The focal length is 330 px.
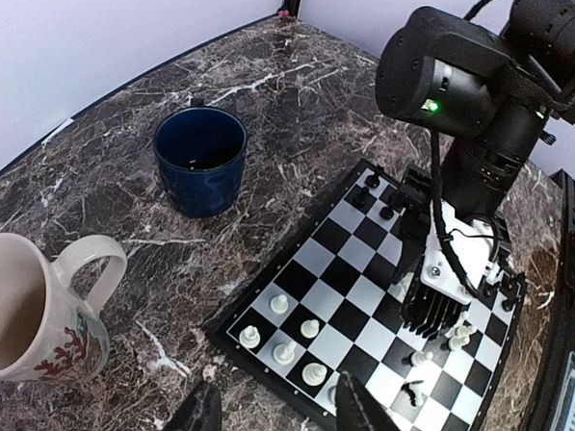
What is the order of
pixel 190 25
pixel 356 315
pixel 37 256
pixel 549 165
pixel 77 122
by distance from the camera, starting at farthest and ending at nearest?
1. pixel 549 165
2. pixel 190 25
3. pixel 77 122
4. pixel 356 315
5. pixel 37 256

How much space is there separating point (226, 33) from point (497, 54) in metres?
0.584

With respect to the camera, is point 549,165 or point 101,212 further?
point 549,165

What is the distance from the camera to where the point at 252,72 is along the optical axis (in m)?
0.500

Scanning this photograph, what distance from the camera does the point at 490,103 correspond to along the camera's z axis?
0.163 m

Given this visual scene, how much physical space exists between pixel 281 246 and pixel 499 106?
0.243 metres

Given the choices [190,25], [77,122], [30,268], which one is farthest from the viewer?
[190,25]

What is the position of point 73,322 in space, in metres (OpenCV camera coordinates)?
(-0.137, 0.069, 0.175)

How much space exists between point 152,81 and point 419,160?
42.0cm

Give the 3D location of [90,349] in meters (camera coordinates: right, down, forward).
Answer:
(-0.147, 0.101, 0.203)

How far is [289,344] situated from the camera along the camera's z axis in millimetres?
264

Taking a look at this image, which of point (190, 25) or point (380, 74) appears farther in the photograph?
point (190, 25)

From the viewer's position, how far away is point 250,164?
1.292 feet

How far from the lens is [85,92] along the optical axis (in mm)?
411

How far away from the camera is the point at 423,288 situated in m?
0.186

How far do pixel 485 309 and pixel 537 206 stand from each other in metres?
0.276

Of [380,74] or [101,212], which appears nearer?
[380,74]

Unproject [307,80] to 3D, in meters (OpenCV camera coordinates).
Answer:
(0.034, -0.221, 0.510)

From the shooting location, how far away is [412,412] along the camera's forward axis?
25.2 cm

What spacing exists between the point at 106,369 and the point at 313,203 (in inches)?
11.02

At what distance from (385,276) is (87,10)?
1.633ft

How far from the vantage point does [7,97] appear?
29.8cm

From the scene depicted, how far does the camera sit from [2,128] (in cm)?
31.4
